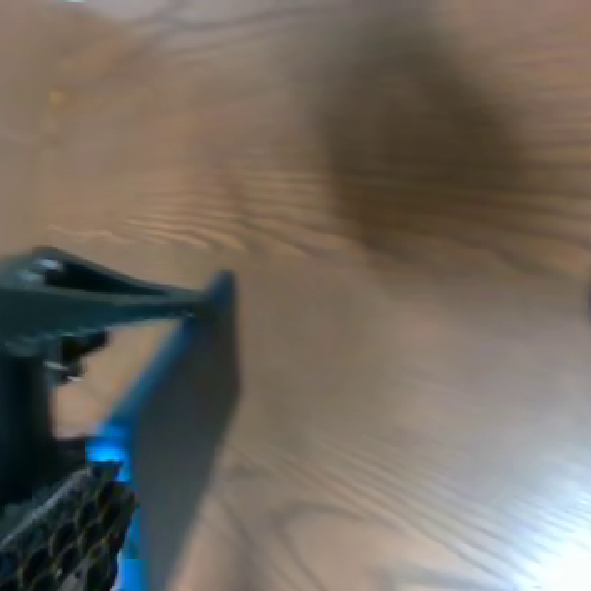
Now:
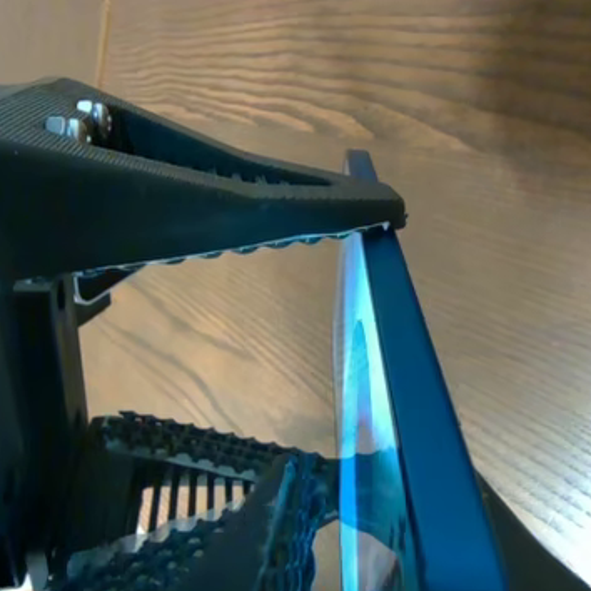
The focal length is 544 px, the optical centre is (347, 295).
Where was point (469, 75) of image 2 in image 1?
[304, 209]
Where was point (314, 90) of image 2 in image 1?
[211, 220]
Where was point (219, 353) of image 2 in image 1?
hidden
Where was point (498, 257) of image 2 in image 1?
[329, 326]
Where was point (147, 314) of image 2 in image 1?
[87, 404]
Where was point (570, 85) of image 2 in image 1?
[357, 215]
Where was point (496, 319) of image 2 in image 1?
[332, 367]
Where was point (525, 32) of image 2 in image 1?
[332, 183]
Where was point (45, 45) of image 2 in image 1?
out of view
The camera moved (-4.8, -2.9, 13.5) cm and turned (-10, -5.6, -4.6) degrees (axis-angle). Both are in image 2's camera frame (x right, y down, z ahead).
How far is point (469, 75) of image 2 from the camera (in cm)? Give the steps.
Same point in image 1: (304, 209)
Lens distortion: small
With the camera's turn undone = (304, 209) rotated by (10, 5.6, 4.6) degrees = (368, 107)
Parallax in x = 368 − 469 = -101 px
Pixels from centre = 368 − 347 = 21 px
Depth = (focal length × move right − pixels from centre × move ahead) / parallax = (544 × (-4.8) − 21 × 13.5) / (-101) = (-2611.2 − 283.5) / (-101) = -2894.7 / (-101) = 28.7 cm
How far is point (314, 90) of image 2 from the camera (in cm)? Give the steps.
Same point in image 1: (211, 220)
Lens distortion: small
With the camera's turn undone = (211, 220) rotated by (10, 5.6, 4.6) degrees = (272, 113)
Parallax in x = 272 − 314 = -42 px
Pixels from centre = 272 − 347 = -75 px
Depth = (focal length × move right − pixels from centre × move ahead) / parallax = (544 × (-4.8) − (-75) × 13.5) / (-42) = (-2611.2 − (-1012.5)) / (-42) = -1598.7 / (-42) = 38.1 cm
